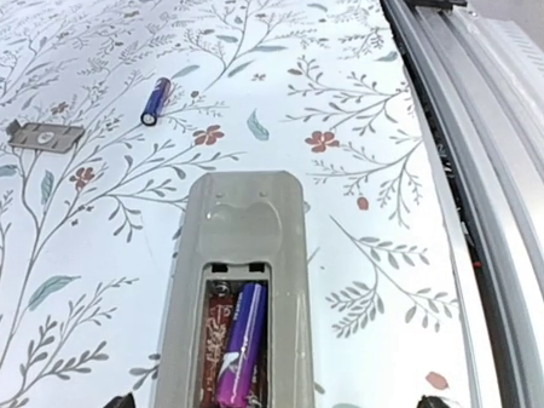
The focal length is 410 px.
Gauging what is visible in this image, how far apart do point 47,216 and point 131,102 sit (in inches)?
4.06

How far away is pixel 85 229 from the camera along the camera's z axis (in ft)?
0.596

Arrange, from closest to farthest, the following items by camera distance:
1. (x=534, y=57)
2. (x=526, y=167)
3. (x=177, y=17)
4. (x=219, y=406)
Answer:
(x=219, y=406) < (x=526, y=167) < (x=534, y=57) < (x=177, y=17)

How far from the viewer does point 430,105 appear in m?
0.260

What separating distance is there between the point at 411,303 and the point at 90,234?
0.144m

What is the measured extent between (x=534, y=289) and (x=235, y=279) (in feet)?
0.411

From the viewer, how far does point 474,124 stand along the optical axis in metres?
0.232

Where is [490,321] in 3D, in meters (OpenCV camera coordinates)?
(0.097, 0.052, 0.161)

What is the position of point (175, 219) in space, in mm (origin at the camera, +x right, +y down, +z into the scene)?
(-44, 7, 184)

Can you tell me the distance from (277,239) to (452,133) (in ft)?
0.486

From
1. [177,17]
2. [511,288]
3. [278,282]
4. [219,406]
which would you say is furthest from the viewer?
[177,17]

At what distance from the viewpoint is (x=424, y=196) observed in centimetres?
18.8

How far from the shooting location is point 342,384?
129 mm

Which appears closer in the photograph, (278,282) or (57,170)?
(278,282)

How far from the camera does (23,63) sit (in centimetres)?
32.8

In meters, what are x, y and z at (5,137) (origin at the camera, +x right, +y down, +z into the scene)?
(-0.184, -0.046, 0.242)

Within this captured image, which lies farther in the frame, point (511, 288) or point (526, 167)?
point (526, 167)

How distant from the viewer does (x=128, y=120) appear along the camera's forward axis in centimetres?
24.2

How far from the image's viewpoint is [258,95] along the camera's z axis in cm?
25.4

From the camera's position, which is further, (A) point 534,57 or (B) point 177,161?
(A) point 534,57

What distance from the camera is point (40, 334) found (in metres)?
0.143

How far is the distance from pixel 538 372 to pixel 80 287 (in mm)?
189

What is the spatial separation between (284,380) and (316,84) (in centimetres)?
20.0
